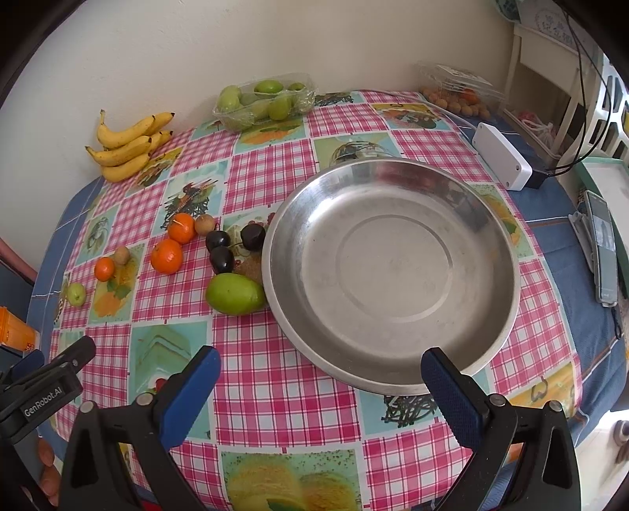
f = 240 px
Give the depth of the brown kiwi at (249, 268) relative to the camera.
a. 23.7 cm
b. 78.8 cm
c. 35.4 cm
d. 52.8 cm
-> a
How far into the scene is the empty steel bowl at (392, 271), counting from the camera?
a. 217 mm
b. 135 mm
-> a
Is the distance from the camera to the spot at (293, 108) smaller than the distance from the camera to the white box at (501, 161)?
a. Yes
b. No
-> b
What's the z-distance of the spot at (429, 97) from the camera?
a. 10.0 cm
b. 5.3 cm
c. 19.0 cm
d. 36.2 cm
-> d
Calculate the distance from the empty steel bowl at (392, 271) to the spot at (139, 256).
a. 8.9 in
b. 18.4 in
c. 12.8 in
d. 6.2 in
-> c
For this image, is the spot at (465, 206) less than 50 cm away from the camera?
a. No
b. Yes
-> b
